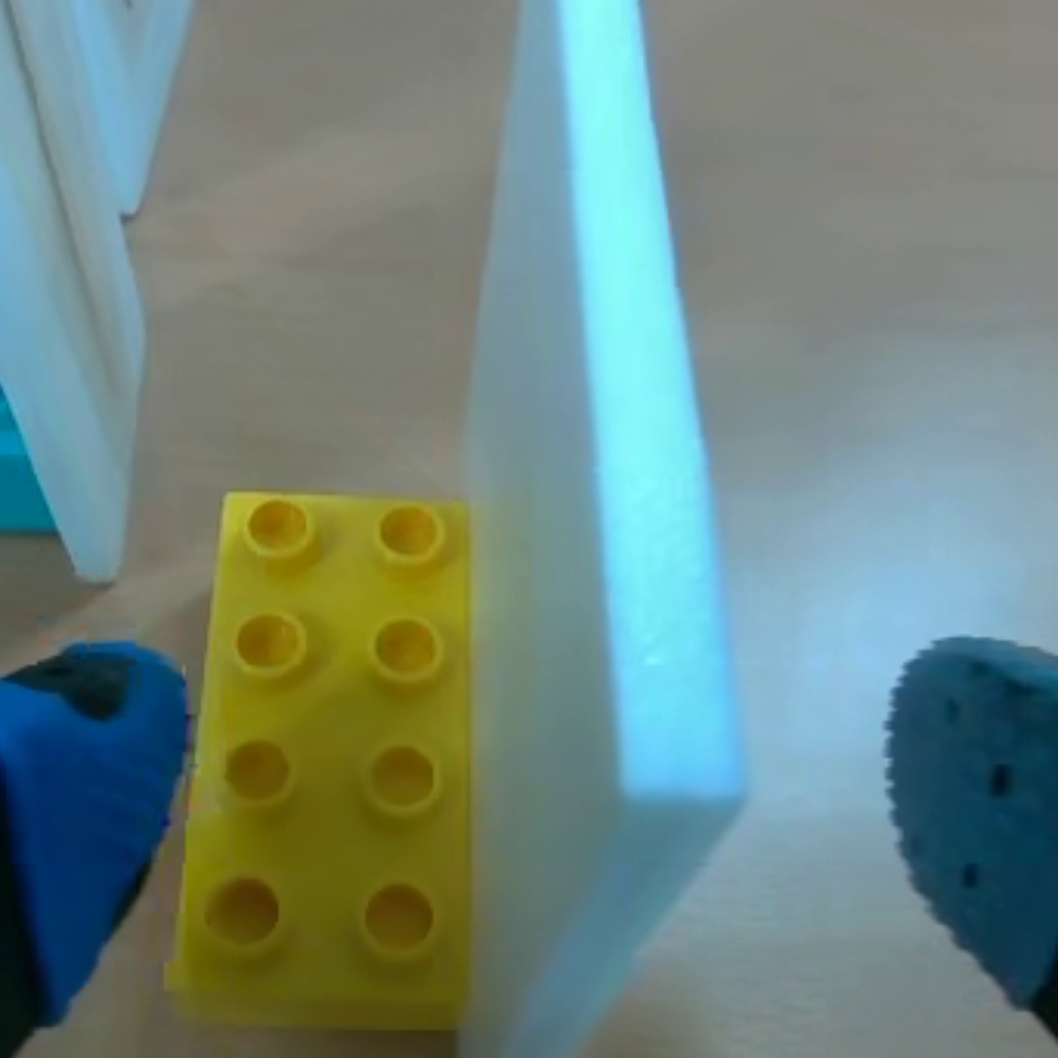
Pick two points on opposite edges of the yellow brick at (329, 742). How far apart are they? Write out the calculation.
Actual size: about 6.4 cm
Edges: (315, 1029), (342, 498)
Size in the image = sqrt((342 - 315)^2 + (1029 - 498)^2) = 532 px
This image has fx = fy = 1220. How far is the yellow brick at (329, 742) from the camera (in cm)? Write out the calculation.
Distance = focal length * actual size / size in the image = 1220 * 6.4 / 532 = 14.7 cm
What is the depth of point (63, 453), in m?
0.14
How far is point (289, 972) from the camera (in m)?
0.13
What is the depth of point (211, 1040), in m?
0.14
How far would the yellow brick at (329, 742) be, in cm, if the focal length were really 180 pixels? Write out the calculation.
Distance = focal length * actual size / size in the image = 180 * 6.4 / 532 = 2.2 cm
